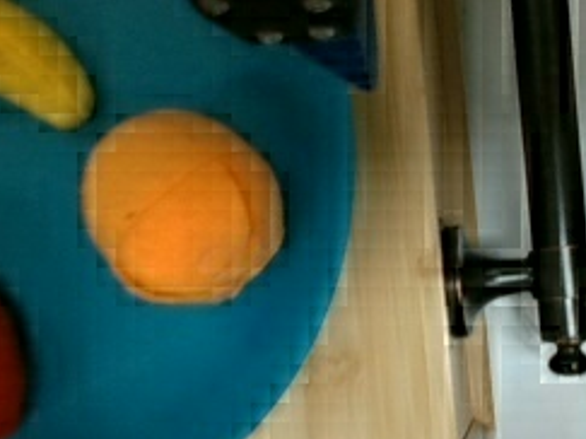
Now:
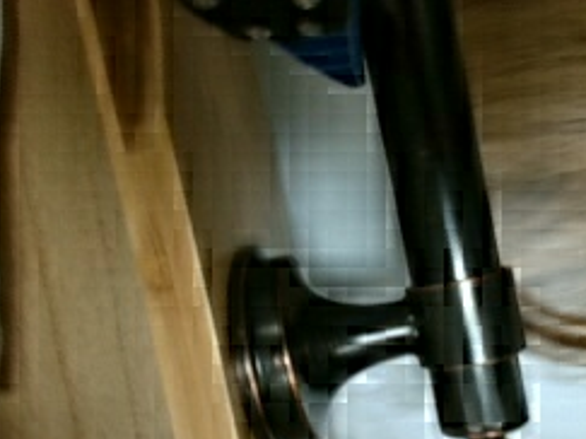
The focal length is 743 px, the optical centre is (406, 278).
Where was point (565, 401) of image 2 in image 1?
out of view
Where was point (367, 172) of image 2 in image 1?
out of view
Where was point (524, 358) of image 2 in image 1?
out of view
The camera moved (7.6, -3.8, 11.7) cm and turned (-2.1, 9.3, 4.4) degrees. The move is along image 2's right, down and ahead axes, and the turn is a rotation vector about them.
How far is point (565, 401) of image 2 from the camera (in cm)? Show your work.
Match in image 1: out of view, so can't triangulate
Depth by eye ≈ 25.4 cm
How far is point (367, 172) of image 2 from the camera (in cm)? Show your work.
Match in image 1: out of view, so can't triangulate
Depth by eye ≈ 25.0 cm
